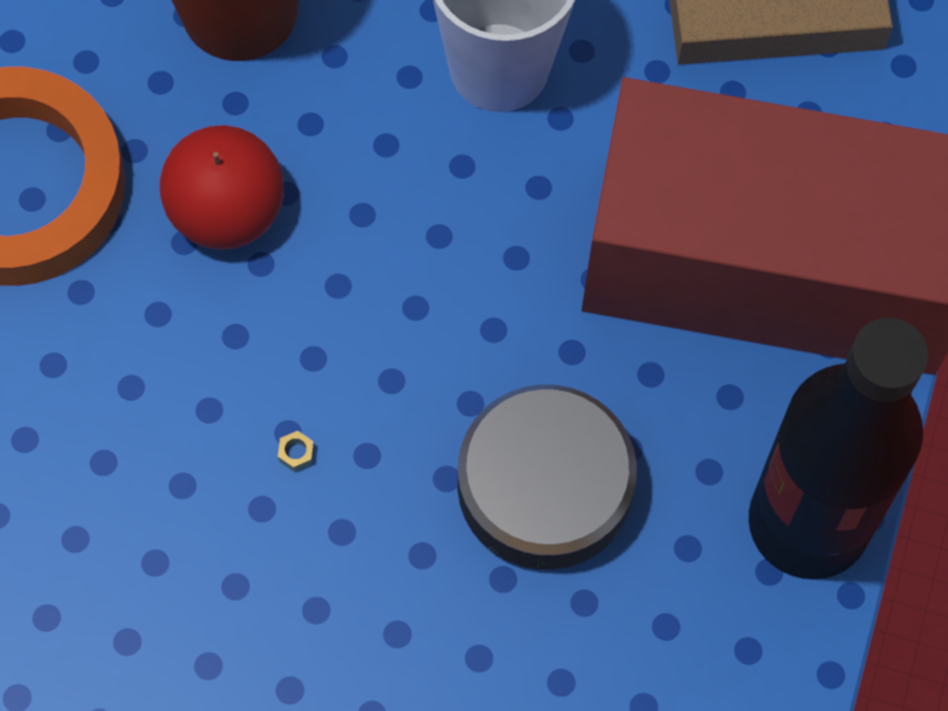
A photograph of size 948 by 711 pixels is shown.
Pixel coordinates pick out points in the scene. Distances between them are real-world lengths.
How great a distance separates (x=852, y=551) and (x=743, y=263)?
0.474 ft

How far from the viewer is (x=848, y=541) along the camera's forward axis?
1170mm

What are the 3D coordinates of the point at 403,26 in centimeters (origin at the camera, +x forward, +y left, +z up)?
(132.8, 3.7, 17.1)

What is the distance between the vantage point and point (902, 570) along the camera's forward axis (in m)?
2.068

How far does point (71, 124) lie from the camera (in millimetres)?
1280

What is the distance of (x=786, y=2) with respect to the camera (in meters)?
1.307

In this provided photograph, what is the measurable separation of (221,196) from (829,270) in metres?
0.293

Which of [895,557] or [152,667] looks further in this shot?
[895,557]

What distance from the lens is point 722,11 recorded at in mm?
1304

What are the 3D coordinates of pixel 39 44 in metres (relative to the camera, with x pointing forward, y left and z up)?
(1.321, 0.224, 0.161)

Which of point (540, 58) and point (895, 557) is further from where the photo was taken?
point (895, 557)

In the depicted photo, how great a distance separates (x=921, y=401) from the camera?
1260 mm

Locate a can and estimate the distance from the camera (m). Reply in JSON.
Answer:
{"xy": [546, 477], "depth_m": 1.206}

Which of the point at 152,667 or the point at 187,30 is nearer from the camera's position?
the point at 152,667

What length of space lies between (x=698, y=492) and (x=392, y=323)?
0.173 metres

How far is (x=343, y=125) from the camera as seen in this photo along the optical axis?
1307 millimetres

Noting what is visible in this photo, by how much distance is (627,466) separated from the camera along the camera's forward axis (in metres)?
1.209

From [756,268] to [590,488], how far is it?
0.130 metres
